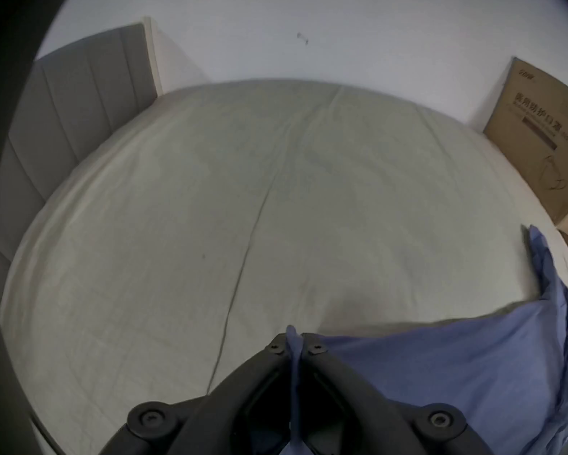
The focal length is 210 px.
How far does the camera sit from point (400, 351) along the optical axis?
124 millimetres

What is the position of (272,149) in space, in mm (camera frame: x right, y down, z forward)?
(-18, -115, 289)

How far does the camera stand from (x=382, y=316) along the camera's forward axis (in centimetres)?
14.4

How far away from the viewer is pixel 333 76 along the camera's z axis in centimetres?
63.5

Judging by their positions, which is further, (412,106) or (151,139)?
(412,106)

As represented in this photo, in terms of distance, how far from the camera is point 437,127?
454 millimetres

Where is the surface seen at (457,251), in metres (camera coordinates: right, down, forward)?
(0.205, 0.023, 0.183)

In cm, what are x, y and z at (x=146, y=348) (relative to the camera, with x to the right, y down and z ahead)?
(-11.5, 9.5, 12.4)

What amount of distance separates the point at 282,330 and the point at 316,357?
70 mm

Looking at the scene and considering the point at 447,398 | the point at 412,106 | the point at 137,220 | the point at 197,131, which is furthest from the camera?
the point at 412,106

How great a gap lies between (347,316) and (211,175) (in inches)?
8.98

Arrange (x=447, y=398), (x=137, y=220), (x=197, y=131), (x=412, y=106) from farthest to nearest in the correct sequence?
(x=412, y=106)
(x=197, y=131)
(x=137, y=220)
(x=447, y=398)

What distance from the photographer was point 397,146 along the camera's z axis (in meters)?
0.324

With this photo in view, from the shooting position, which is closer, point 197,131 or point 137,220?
point 137,220

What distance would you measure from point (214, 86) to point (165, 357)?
0.803 m

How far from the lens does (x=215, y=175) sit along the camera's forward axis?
25.2cm

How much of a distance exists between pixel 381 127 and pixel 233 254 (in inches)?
15.76

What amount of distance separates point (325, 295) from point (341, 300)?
1.4 centimetres

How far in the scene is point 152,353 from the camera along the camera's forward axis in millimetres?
122

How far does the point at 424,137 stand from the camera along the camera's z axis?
1.224ft

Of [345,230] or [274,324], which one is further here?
[345,230]

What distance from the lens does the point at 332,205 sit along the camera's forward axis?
0.219m

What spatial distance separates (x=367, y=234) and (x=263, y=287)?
0.115 metres
